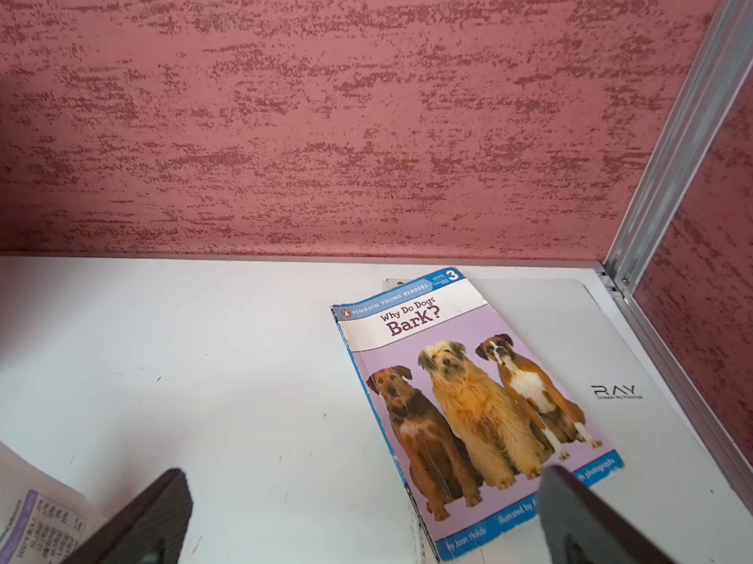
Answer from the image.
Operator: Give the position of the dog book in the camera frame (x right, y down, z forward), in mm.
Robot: (97, 104, 294)
